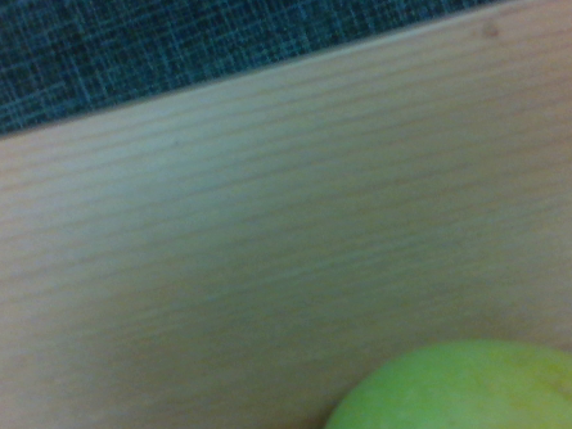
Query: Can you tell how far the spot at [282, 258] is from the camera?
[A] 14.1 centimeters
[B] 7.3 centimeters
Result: A
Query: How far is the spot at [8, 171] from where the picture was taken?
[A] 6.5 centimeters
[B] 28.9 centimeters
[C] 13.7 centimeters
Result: C
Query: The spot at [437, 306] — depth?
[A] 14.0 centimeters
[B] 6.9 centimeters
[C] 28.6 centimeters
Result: A
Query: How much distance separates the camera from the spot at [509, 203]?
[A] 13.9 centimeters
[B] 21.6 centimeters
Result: A
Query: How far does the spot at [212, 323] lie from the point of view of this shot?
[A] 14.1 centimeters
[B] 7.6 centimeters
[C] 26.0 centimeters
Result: A
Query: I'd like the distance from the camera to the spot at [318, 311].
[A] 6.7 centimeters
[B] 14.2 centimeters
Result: B
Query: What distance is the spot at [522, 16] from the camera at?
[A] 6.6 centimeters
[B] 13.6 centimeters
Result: B
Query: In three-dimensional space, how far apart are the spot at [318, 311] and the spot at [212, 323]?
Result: 1.9 centimeters
